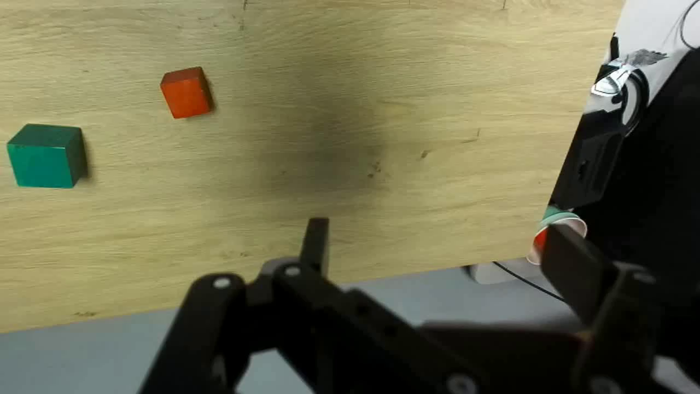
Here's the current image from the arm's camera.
**Question:** Depth check: is pixel (466, 207) in front of pixel (466, 290) from the camera's point of view? (yes/no)
**Answer:** Yes

**Question:** Checking: how far is pixel (155, 372) from my camera right now?
**Answer:** 80 mm

**Question:** Which one is closer up, pixel (539, 97) or pixel (118, 336)?
**Answer:** Pixel (539, 97)

**Question:** In this picture, how far from the camera is pixel (17, 262)?
**Answer:** 530 mm

**Question:** how far away is pixel (150, 159) from the camera in this shot
**Answer:** 491 mm

